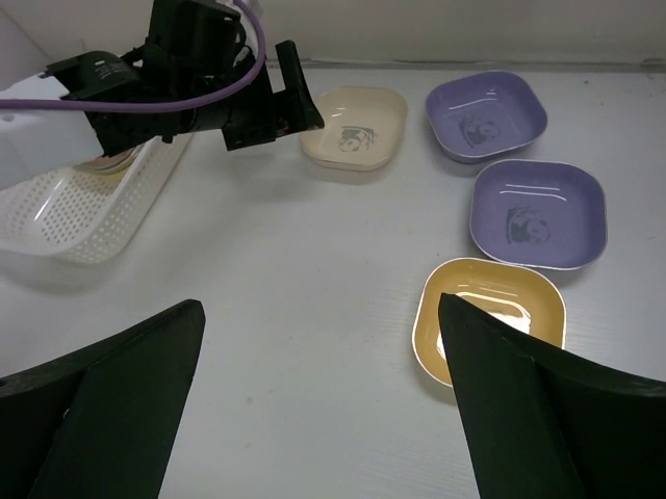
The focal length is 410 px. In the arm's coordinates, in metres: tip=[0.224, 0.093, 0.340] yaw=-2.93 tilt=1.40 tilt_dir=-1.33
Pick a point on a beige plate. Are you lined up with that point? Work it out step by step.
Beige plate: at (516, 295)
Where the gripper would land if it went straight down: (388, 424)
Gap right in the image ≈ 0.150 m
Gap up in the image ≈ 0.123 m
Image right, in the arm's axes = (cos(yaw), sin(yaw)) = (cos(-2.93), sin(-2.93)) = (-0.978, -0.210)
Image up, in the arm's axes = (-sin(yaw), cos(yaw)) = (0.210, -0.978)
Move = gap right · image right + gap up · image up = 0.150 · (-0.978, -0.210) + 0.123 · (0.210, -0.978) = (-0.121, -0.152) m
Target = tip + move = (0.224, 0.093) + (-0.121, -0.152) = (0.103, -0.059) m
Distance to move = √((-0.121)² + (-0.152)²) = 0.194 m
Lined up (within 0.02 m)? 0.194 ≥ 0.02, so no
